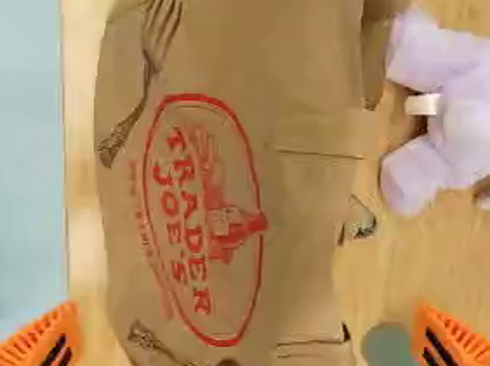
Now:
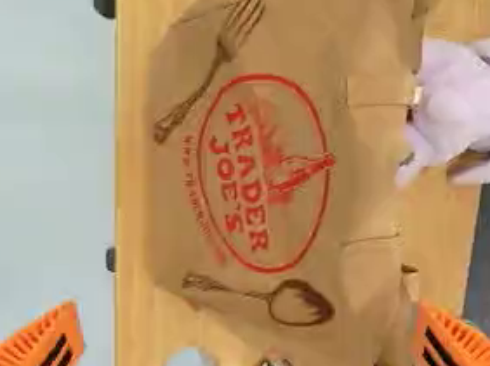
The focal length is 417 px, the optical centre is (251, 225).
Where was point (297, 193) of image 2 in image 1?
[235, 254]
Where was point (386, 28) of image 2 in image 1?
[329, 39]
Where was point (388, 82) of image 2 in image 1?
[330, 121]
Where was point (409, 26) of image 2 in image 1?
[358, 36]
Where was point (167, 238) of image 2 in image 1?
[120, 274]
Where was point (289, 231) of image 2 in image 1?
[228, 299]
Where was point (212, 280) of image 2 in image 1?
[156, 338]
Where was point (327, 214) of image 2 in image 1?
[262, 292]
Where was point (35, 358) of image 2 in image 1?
on the gripper
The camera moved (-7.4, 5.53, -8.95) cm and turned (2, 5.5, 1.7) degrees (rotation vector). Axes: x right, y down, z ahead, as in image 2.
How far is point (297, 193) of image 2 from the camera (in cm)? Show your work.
In image 1: (235, 254)
Lens distortion: small
Without the rotation = (235, 254) rotated by (-2, -5.5, -1.7) degrees = (196, 270)
Parallax in x = 196 - 297 = -101 px
Pixels from centre = 196 - 251 = -55 px
Depth = (focal length * move right - pixels from centre * move ahead) / parallax = (417 * (-7.4) - (-55) * (-8.95)) / (-101) = (-3085.8 - 492.25) / (-101) = -3578.05 / (-101) = 35.4 cm
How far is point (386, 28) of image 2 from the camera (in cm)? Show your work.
In image 1: (329, 39)
Lens distortion: small
Without the rotation = (329, 39) rotated by (-2, -5.5, -1.7) degrees = (282, 57)
Parallax in x = 282 - 386 = -104 px
Pixels from centre = 282 - 251 = 31 px
Depth = (focal length * move right - pixels from centre * move ahead) / parallax = (417 * (-7.4) - 31 * (-8.95)) / (-104) = (-3085.8 - (-277.45)) / (-104) = -2808.35 / (-104) = 27.0 cm
